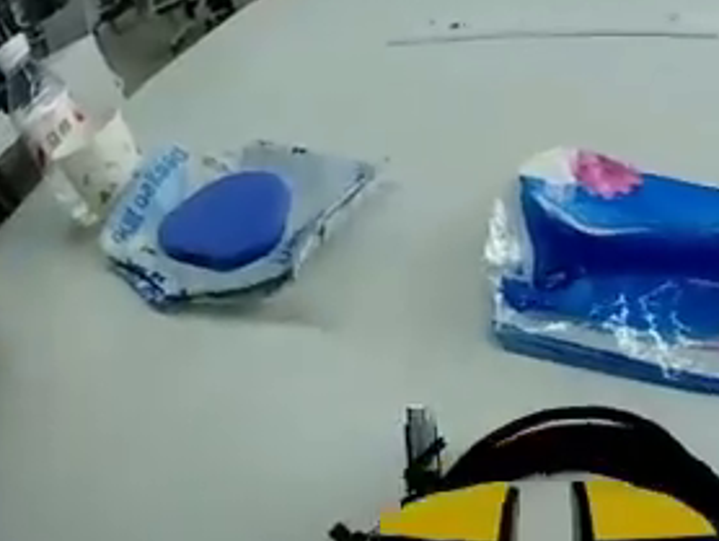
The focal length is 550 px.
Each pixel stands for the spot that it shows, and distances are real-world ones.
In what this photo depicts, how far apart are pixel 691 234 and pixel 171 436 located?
0.25 meters

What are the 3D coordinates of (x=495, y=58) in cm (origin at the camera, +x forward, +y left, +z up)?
(40.4, -10.2, 17.0)

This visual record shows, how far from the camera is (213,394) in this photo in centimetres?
26.3

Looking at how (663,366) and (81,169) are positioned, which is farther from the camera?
(81,169)

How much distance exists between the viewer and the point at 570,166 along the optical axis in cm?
24.1

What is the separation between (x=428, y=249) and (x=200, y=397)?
0.14 metres

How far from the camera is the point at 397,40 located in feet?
1.66

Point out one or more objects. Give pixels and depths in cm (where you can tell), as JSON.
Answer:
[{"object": "black cable coil", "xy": [570, 456]}, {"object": "tissue pack", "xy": [665, 280], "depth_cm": 18.2}]

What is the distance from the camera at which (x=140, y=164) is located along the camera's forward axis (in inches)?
15.71

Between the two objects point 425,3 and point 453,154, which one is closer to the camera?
point 453,154

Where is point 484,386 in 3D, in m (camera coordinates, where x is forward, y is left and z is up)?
(0.207, -0.047, -0.046)

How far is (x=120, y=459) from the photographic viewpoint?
0.848 feet

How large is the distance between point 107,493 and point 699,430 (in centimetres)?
27.2

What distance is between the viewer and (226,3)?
166.30 inches

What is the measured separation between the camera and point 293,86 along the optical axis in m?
0.51

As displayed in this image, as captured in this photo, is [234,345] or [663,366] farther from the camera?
[234,345]

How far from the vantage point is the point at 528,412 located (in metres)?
0.19

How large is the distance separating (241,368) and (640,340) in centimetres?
18.5
